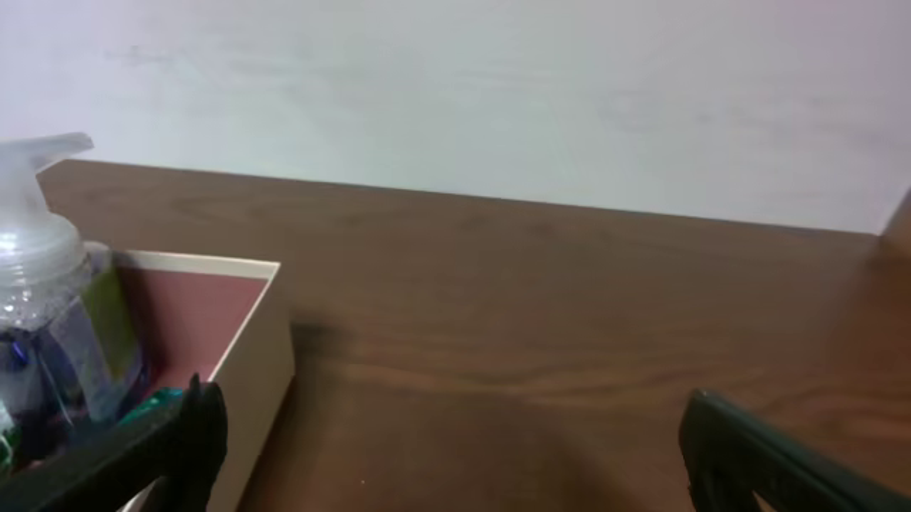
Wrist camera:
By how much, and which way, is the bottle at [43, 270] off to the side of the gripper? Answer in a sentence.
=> The horizontal offset in the image from the tool tip to the bottle at [43, 270] is 19.3 centimetres left.
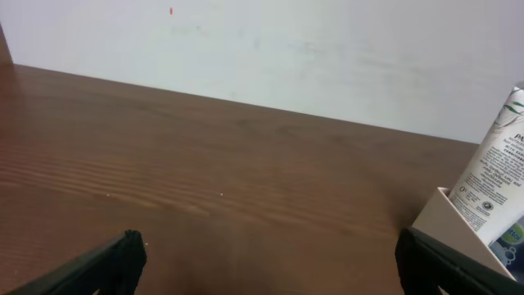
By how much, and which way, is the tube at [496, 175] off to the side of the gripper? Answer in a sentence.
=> The horizontal offset in the image from the tool tip to the tube at [496, 175] is 20.5 centimetres right.
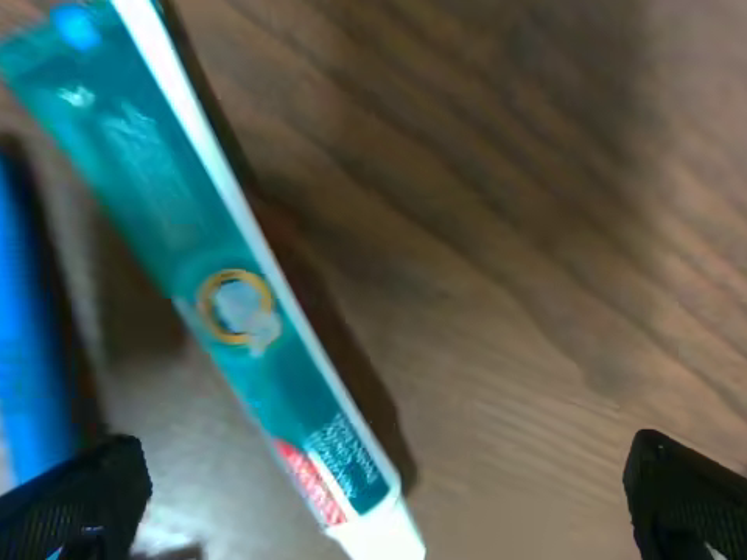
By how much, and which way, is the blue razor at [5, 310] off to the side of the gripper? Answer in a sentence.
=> The horizontal offset in the image from the tool tip to the blue razor at [5, 310] is 7.2 centimetres left.
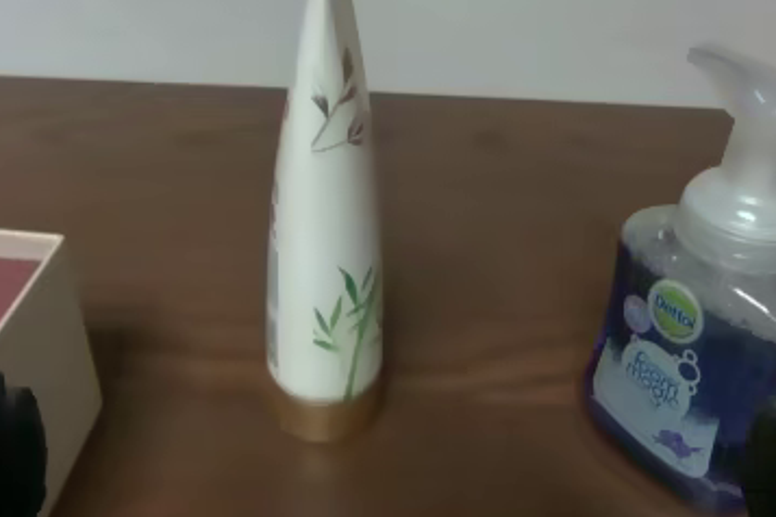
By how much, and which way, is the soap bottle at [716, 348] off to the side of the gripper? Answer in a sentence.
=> The horizontal offset in the image from the tool tip to the soap bottle at [716, 348] is 11.2 centimetres right.
